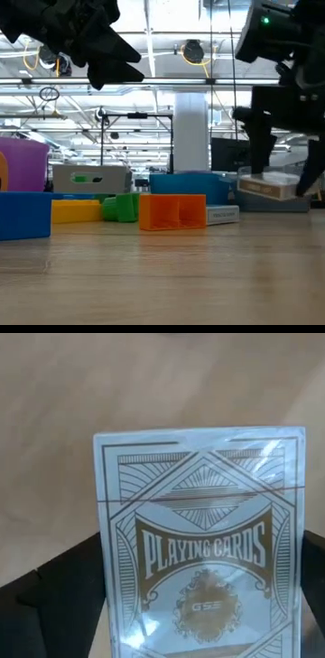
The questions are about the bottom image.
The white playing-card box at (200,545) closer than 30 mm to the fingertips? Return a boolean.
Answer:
True
